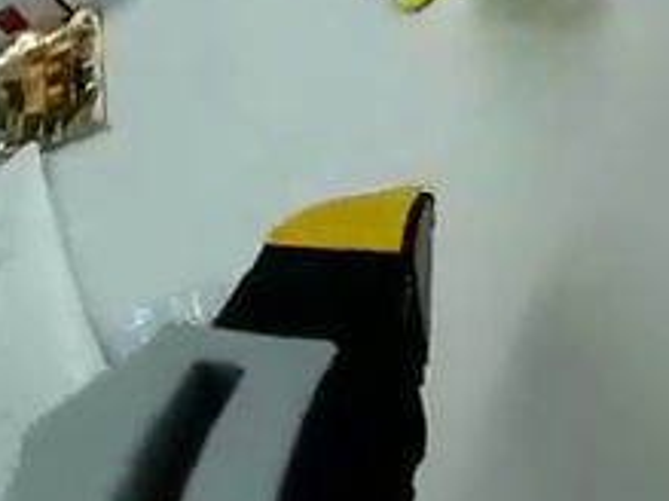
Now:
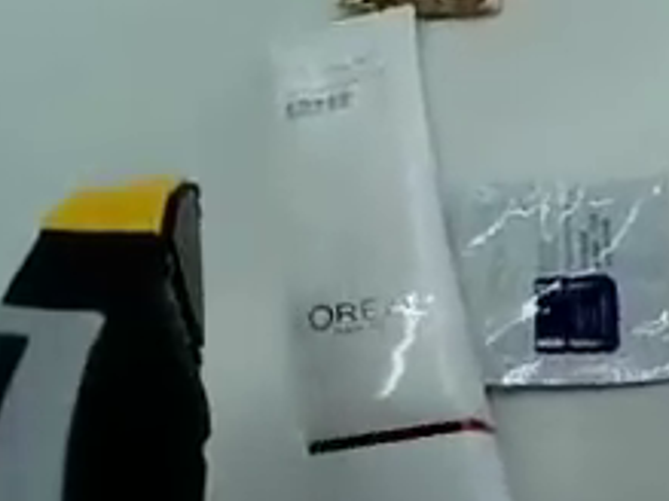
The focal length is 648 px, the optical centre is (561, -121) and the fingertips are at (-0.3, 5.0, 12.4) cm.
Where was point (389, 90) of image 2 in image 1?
[31, 244]
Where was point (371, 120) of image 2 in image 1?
[24, 280]
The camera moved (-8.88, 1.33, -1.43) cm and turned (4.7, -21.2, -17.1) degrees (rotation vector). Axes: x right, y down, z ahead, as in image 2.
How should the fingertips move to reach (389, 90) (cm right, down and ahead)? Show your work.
In image 1: (31, 244)
Lens distortion: too large to triangulate
Depth by eye ≈ 19.8 cm
Right of the camera ≈ -5.6 cm
Down from the camera ≈ 6.9 cm
Offset = (right, down, depth) - fingertips = (-5.6, 6.9, 19.8) - (-0.3, 5.0, 12.4) = (-5.3, 1.9, 7.4) cm
Between the fingers? no
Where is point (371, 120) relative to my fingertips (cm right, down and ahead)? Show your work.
In image 1: (24, 280)
Lens distortion: too large to triangulate
Depth by eye ≈ 18.6 cm
Right of the camera ≈ -5.9 cm
Down from the camera ≈ 7.5 cm
Offset = (right, down, depth) - fingertips = (-5.9, 7.5, 18.6) - (-0.3, 5.0, 12.4) = (-5.6, 2.5, 6.2) cm
Between the fingers? no
